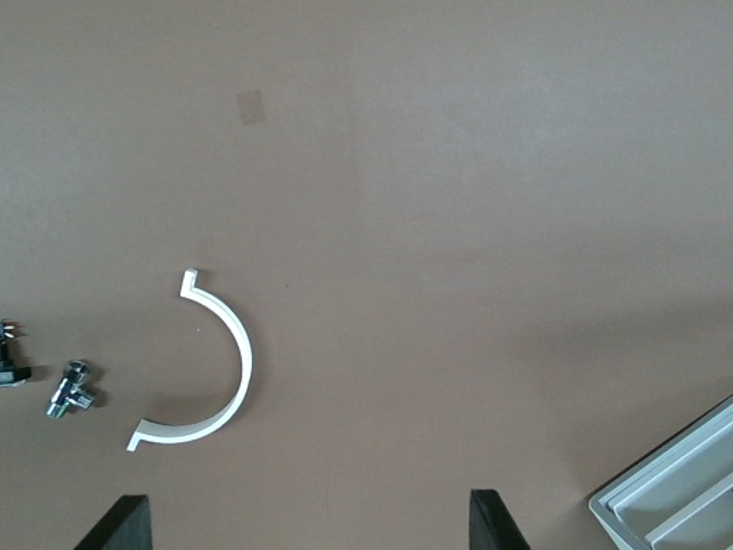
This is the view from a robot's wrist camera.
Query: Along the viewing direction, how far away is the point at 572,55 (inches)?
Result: 21.7
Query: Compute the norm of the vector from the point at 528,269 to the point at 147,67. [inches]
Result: 16.7
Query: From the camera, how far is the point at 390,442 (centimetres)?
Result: 58.2
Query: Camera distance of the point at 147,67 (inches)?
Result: 19.9
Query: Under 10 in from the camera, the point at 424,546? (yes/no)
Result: No.
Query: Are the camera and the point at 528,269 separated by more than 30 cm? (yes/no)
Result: Yes.
